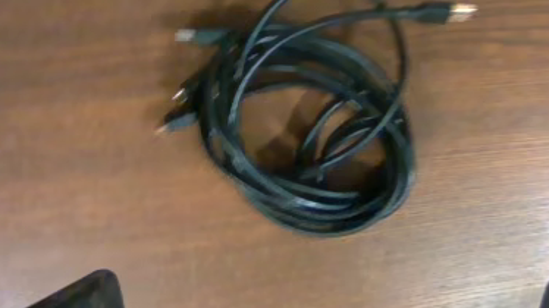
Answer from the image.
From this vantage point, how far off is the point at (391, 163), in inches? 11.9in
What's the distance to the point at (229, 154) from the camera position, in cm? 28.8cm
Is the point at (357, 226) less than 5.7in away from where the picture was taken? no
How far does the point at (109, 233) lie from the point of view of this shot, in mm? 313mm
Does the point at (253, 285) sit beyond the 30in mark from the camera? no
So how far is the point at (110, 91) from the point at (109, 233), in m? 0.088m
